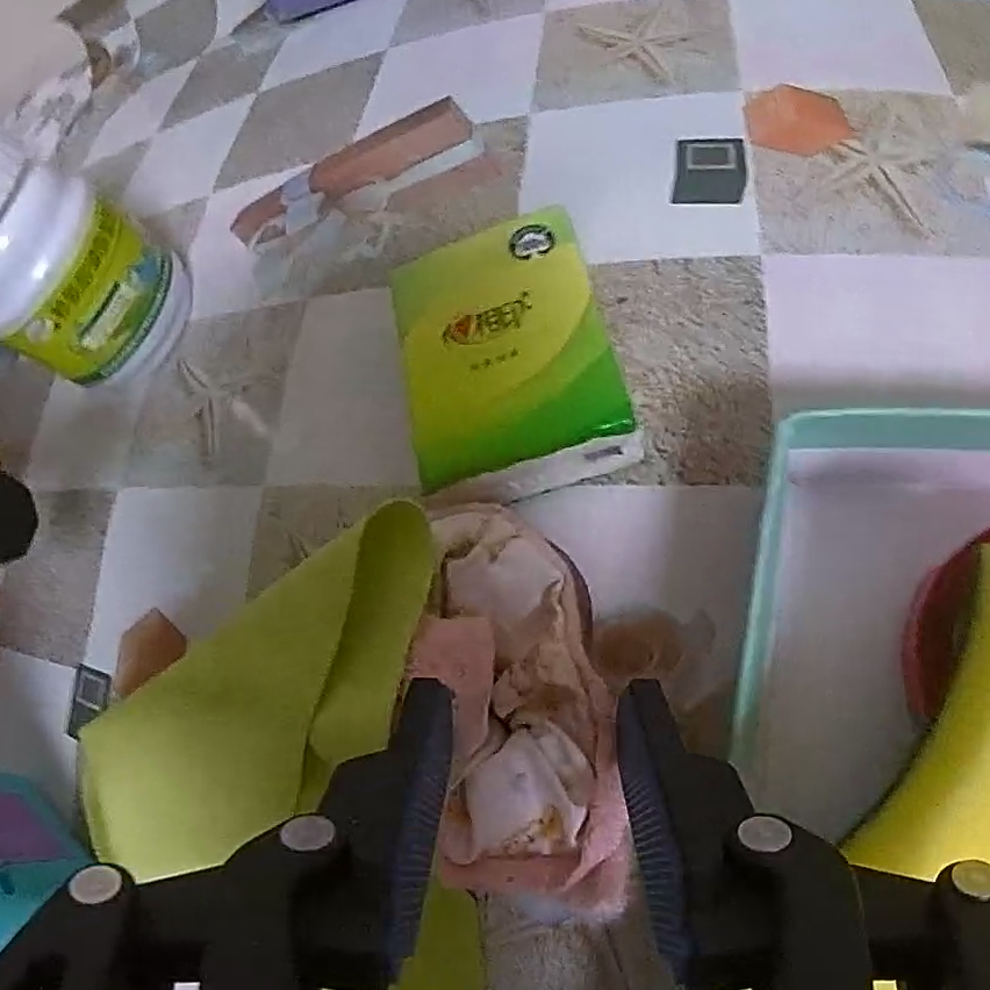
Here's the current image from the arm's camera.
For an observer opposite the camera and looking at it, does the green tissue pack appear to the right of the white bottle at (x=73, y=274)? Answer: no
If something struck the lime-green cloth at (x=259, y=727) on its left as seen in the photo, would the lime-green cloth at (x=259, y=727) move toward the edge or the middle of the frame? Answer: the middle
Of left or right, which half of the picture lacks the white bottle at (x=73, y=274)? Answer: right
